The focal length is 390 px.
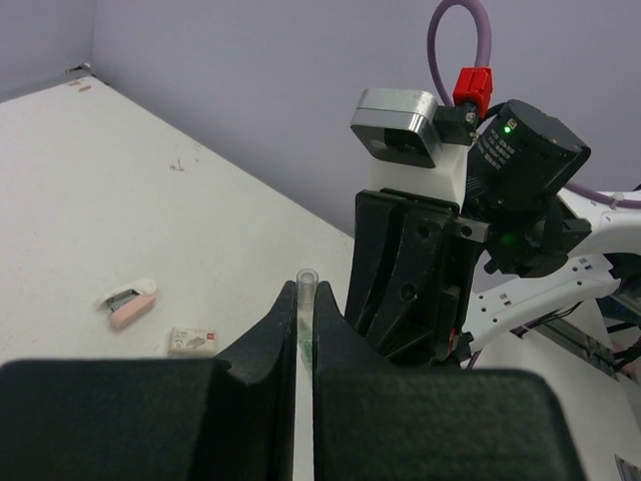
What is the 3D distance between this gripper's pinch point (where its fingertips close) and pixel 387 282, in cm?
8.8

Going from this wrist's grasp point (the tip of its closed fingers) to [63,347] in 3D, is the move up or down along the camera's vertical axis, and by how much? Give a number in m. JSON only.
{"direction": "down", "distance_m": 0.088}

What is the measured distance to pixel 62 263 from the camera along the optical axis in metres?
0.478

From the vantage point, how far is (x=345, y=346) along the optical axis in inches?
3.44

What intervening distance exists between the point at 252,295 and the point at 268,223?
164 millimetres

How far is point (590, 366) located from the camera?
0.880 metres

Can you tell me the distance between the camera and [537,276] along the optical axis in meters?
0.320

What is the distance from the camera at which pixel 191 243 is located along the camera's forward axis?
59.3 cm

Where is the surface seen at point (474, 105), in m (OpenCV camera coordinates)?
(0.072, -0.068, 0.190)

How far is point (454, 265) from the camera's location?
8.91 inches

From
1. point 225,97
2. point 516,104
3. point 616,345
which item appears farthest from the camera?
point 616,345

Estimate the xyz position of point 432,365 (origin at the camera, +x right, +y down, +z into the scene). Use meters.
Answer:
(0.067, 0.077, 0.246)

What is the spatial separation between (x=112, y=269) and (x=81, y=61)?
1.664 ft

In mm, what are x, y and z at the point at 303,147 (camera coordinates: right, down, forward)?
(-44, -185, 756)

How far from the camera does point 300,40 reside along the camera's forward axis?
25.65 inches

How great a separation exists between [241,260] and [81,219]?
22.8 centimetres

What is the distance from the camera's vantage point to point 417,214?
208 mm

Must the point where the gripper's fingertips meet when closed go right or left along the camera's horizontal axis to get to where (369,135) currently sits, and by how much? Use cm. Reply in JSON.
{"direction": "right", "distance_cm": 3.0}

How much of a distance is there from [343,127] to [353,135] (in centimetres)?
2.3

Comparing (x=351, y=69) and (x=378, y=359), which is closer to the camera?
(x=378, y=359)

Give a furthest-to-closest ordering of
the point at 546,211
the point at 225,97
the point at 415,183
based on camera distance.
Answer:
the point at 225,97 > the point at 546,211 > the point at 415,183

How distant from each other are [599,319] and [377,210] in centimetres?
113.0

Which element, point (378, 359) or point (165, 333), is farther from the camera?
point (165, 333)

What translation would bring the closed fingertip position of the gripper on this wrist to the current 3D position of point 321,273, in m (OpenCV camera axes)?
(-0.002, 0.027, 0.534)

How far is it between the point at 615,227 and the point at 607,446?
60.7cm

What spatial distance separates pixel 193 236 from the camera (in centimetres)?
60.2
